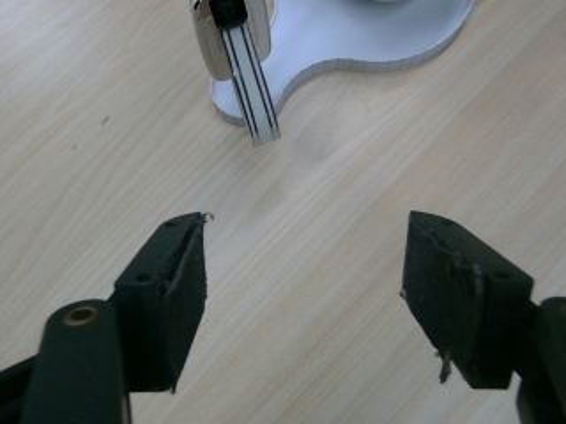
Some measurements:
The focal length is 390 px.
**Question:** In this photo, does the surface at (504, 29) lie less than 410 millimeters from the point the shot was taken from? Yes or no?
**Answer:** Yes.

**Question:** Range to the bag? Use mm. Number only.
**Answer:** Bag not found.

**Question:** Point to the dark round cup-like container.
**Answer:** Not in view.

**Question:** Locate a striped strip and estimate the distance from the camera (mm).
**Answer:** (252, 92), 215 millimeters

**Question:** How much distance separates the camera from the surface at (283, 133)? Use mm. Number only.
**Answer:** 305

